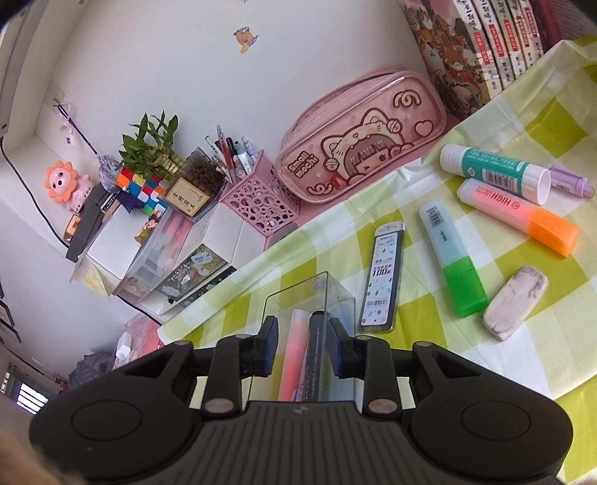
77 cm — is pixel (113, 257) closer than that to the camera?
yep
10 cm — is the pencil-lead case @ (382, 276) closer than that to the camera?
nope
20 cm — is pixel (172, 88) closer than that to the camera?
nope
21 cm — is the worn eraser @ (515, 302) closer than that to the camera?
yep
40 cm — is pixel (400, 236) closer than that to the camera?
yep
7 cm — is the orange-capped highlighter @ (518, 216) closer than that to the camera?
nope
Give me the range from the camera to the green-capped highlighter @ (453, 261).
about 17.7 cm
